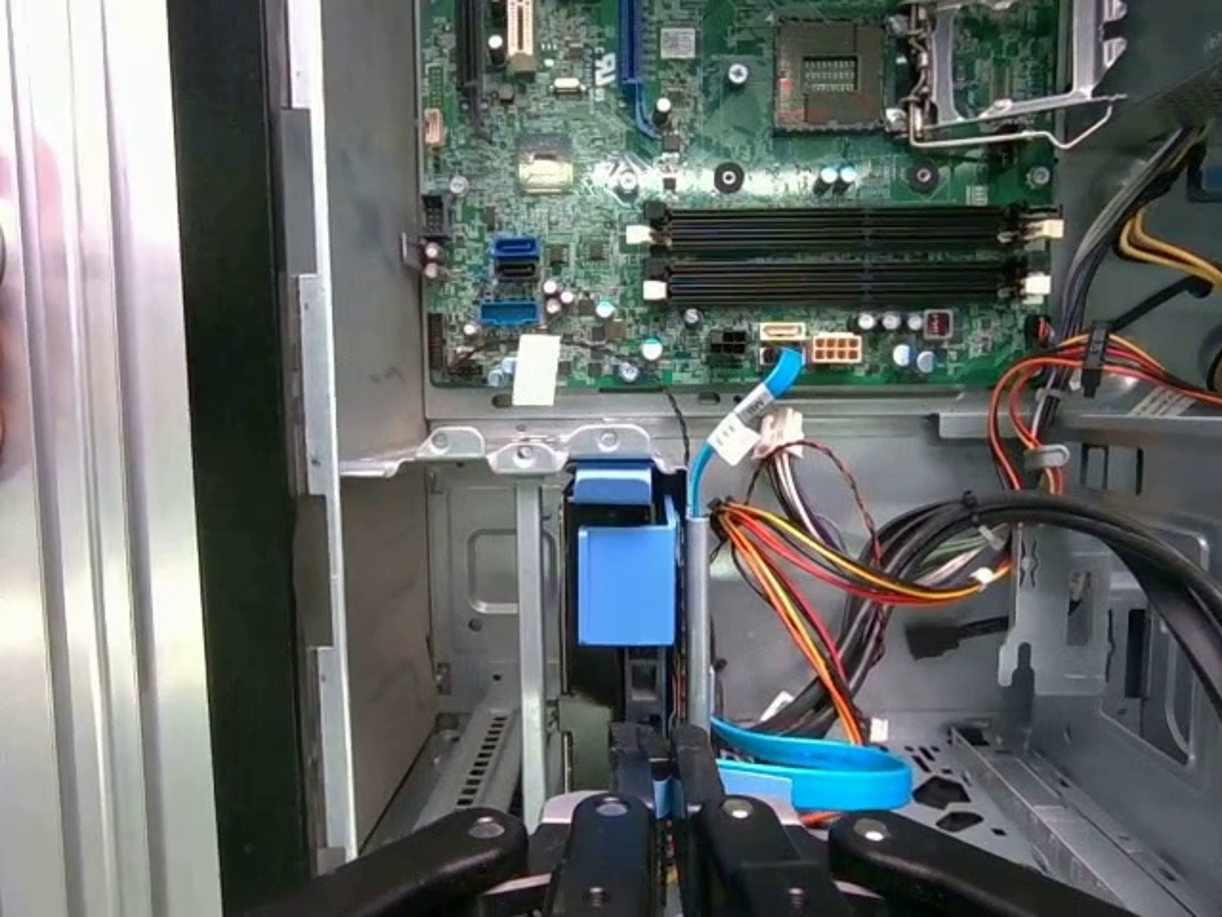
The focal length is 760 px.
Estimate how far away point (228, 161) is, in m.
0.144
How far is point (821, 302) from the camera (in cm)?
29.2
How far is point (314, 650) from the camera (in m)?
0.158
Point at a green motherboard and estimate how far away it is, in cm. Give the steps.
Location: (676, 186)
Endpoints: (424, 194), (1051, 194)
Apparent span = 1051 - 424 = 627 px
Real span: about 24.3 cm
Distance = focal length * real span / apparent span = 760 * 24.3 / 627 = 29.5 cm
